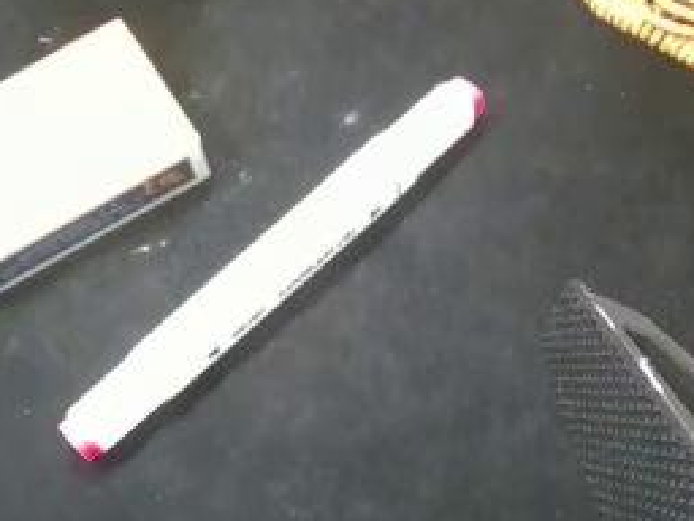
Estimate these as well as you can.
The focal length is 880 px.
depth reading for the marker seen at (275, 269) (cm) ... 24.2
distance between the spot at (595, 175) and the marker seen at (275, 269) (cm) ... 9.1
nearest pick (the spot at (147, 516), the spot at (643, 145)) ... spot at (147, 516)
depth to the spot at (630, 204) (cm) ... 25.7
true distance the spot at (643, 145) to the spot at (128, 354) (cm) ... 15.3
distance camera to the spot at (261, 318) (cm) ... 24.2
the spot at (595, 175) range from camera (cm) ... 26.2
